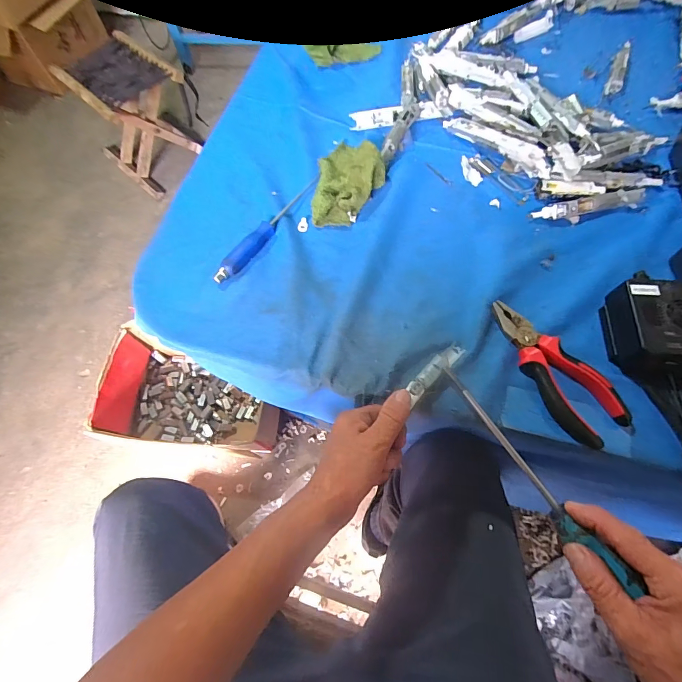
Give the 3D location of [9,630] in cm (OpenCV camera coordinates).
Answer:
(-73.6, 64.4, 86.5)

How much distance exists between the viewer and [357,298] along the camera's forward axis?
1.383 ft

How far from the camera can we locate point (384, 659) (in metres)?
0.388

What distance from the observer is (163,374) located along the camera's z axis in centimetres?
104.3

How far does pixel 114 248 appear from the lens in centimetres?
126.3

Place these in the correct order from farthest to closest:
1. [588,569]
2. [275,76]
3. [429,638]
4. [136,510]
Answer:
1. [275,76]
2. [136,510]
3. [429,638]
4. [588,569]

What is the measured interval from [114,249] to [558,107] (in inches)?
50.01

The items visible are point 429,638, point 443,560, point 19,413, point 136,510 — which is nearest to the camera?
point 429,638

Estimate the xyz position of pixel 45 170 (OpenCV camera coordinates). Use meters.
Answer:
(-1.080, -0.621, 1.421)

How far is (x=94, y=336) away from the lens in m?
1.140

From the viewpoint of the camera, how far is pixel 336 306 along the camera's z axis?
0.418 metres

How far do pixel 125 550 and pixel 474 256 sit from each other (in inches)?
20.44

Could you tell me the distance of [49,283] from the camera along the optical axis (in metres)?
1.218

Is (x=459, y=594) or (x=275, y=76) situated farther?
(x=275, y=76)

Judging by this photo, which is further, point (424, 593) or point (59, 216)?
point (59, 216)

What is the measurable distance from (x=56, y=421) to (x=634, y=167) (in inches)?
50.68

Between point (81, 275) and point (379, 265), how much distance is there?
1174mm

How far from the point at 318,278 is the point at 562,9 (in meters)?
0.636

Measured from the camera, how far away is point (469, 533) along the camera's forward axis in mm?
439

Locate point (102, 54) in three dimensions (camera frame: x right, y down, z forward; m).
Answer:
(-0.733, -0.880, 1.195)

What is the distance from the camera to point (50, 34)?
1.448 m

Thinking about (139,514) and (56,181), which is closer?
(139,514)

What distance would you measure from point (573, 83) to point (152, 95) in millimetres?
1185
